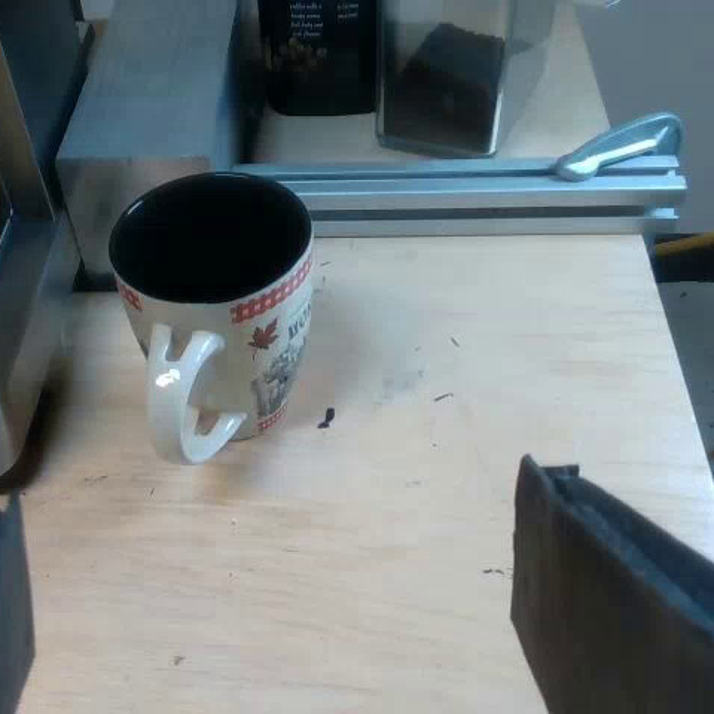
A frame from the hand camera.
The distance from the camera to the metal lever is 48.2 centimeters.
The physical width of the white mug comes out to 7.4 centimeters.
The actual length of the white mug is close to 11.8 centimeters.
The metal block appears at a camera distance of 47.6 centimeters.
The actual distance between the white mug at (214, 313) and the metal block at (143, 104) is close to 18.5 centimeters.
